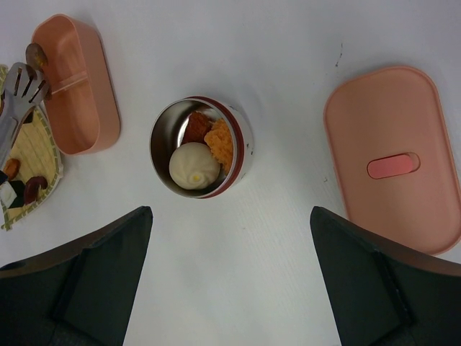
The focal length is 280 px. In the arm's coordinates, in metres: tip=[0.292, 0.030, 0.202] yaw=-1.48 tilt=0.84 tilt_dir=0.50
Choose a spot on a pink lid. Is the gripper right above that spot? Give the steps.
Pink lid: pixel (396, 159)
Going straight down, the gripper lands at: (301, 174)
Offset right in the image ≈ 0.094 m
Offset up in the image ≈ 0.019 m
Image right, in the arm's axes = (cos(yaw), sin(yaw)) = (cos(-1.48), sin(-1.48)) = (0.091, -0.996)
Image up, in the arm's axes = (-sin(yaw), cos(yaw)) = (0.996, 0.091)
Move = offset right × image right + offset up × image up = 0.094 × (0.091, -0.996) + 0.019 × (0.996, 0.091) = (0.027, -0.092) m
Target = tip + move = (0.292, 0.030) + (0.027, -0.092) = (0.319, -0.062) m
Distance to move = √(0.027² + (-0.092)²) = 0.096 m
Lined up (within 0.02 m)? 0.096 ≥ 0.02, so no
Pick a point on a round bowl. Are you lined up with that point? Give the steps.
Round bowl: pixel (241, 144)
Going straight down, the gripper lands at: (301, 174)
Offset right in the image ≈ -0.055 m
Offset up in the image ≈ 0.035 m
Image right, in the arm's axes = (cos(yaw), sin(yaw)) = (cos(-1.48), sin(-1.48)) = (0.091, -0.996)
Image up, in the arm's axes = (-sin(yaw), cos(yaw)) = (0.996, 0.091)
Move = offset right × image right + offset up × image up = -0.055 × (0.091, -0.996) + 0.035 × (0.996, 0.091) = (0.030, 0.058) m
Target = tip + move = (0.292, 0.030) + (0.030, 0.058) = (0.322, 0.088) m
Distance to move = √(0.030² + 0.058²) = 0.065 m
Lined up (within 0.02 m)? 0.065 ≥ 0.02, so no
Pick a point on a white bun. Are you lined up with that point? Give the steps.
White bun: pixel (193, 166)
Going straight down, the gripper lands at: (301, 174)
Offset right in the image ≈ -0.105 m
Offset up in the image ≈ 0.012 m
Image right, in the arm's axes = (cos(yaw), sin(yaw)) = (cos(-1.48), sin(-1.48)) = (0.091, -0.996)
Image up, in the arm's axes = (-sin(yaw), cos(yaw)) = (0.996, 0.091)
Move = offset right × image right + offset up × image up = -0.105 × (0.091, -0.996) + 0.012 × (0.996, 0.091) = (0.002, 0.106) m
Target = tip + move = (0.292, 0.030) + (0.002, 0.106) = (0.294, 0.136) m
Distance to move = √(0.002² + 0.106²) = 0.106 m
Lined up (within 0.02 m)? 0.106 ≥ 0.02, so no
